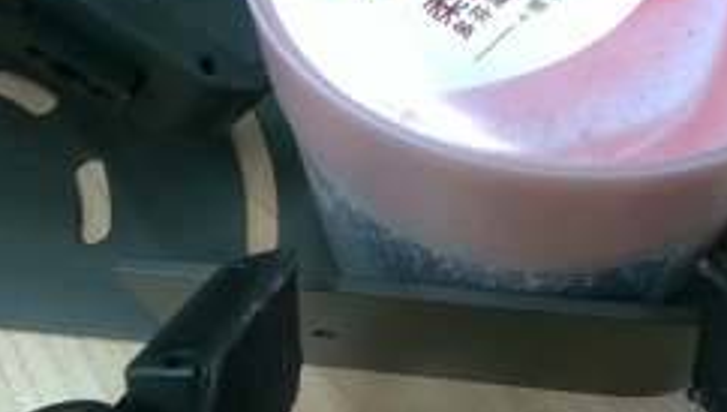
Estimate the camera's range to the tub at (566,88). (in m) 0.083 m
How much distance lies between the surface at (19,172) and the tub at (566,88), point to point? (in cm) 14.5 cm
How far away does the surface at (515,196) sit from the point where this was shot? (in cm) 8.1 cm
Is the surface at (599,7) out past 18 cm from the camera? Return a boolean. false
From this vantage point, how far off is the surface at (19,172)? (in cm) 17.5 cm
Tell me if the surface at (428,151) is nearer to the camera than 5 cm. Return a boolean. false
